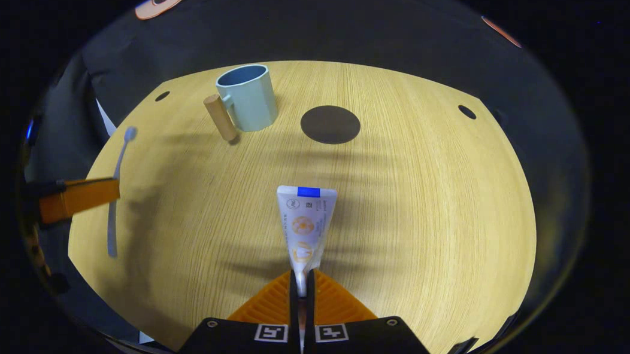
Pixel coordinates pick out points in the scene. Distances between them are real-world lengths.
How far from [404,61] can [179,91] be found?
2.119 ft

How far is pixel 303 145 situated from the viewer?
0.928 ft

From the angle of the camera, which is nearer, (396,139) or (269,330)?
(269,330)

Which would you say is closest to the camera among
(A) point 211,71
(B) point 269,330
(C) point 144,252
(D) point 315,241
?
(B) point 269,330

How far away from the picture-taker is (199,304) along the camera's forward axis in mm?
154

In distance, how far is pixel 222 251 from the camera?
197mm

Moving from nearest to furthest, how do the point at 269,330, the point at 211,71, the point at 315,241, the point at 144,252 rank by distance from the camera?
the point at 269,330
the point at 315,241
the point at 144,252
the point at 211,71

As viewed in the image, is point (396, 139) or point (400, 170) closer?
point (400, 170)

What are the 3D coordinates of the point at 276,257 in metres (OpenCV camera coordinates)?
(-0.042, 0.102, 0.195)

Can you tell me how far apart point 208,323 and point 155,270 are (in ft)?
0.746

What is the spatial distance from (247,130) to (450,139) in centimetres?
37.0

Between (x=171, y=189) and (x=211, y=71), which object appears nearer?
(x=171, y=189)

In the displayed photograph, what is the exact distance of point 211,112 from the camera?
20.6 cm

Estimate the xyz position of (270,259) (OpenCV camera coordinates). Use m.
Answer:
(-0.049, 0.105, 0.193)

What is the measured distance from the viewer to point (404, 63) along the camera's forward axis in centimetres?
39.0

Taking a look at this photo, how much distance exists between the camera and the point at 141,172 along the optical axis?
266 millimetres

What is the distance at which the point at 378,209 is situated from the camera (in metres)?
0.225

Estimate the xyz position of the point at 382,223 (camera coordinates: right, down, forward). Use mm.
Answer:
(83, 62, 215)

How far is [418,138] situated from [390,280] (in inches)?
10.01

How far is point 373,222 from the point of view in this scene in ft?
0.709

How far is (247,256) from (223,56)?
606 mm

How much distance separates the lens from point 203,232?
20.9 centimetres

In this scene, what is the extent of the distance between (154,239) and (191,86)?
0.493 meters
